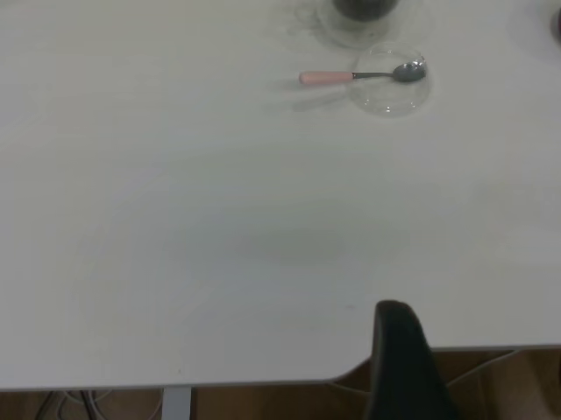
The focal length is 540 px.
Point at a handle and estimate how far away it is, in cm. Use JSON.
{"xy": [308, 78], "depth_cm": 56.6}
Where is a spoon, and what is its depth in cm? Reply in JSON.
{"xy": [409, 72], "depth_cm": 56.7}
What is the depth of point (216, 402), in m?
1.058
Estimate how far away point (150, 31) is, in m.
0.596
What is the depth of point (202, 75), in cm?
57.0
